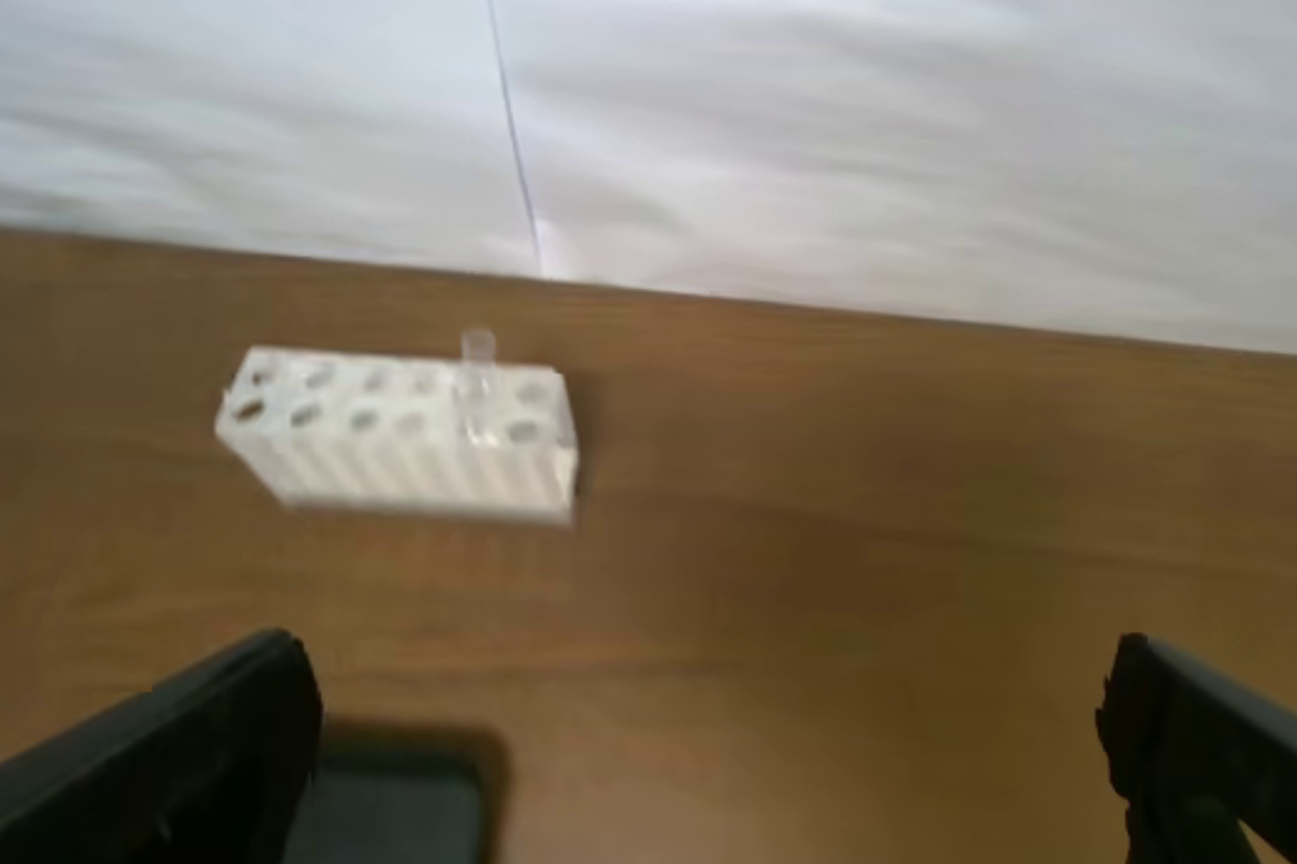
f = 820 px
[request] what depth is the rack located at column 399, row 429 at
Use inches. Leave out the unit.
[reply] 17.1
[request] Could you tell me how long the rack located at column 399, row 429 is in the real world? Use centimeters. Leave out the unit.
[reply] 19.1
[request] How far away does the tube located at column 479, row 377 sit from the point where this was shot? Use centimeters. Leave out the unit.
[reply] 44.3
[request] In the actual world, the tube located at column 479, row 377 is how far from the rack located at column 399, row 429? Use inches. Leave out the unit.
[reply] 2.0
